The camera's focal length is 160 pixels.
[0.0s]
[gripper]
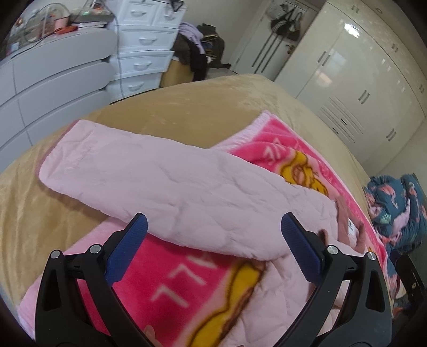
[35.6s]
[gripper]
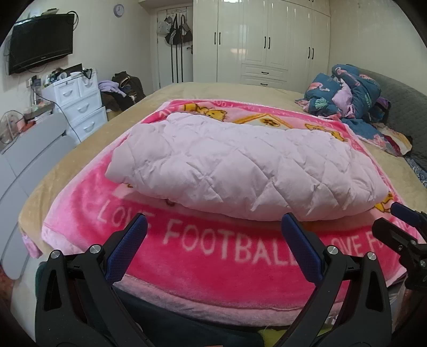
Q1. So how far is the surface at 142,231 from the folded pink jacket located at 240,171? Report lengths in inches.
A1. 6.4

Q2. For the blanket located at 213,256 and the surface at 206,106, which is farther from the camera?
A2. surface at 206,106

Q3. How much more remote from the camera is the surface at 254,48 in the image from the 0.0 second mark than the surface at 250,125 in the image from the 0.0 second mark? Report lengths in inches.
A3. 74.4

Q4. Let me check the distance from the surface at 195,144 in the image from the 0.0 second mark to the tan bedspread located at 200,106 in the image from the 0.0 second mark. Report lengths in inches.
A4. 6.6

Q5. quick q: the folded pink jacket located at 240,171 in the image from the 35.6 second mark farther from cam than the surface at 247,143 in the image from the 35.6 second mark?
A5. Nope.

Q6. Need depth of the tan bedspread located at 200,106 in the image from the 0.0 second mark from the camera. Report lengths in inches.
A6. 17.7

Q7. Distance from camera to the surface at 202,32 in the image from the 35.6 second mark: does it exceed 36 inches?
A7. Yep.

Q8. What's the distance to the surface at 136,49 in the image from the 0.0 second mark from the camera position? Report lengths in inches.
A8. 30.4

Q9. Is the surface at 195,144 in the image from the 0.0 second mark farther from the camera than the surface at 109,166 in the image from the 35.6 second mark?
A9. Yep.

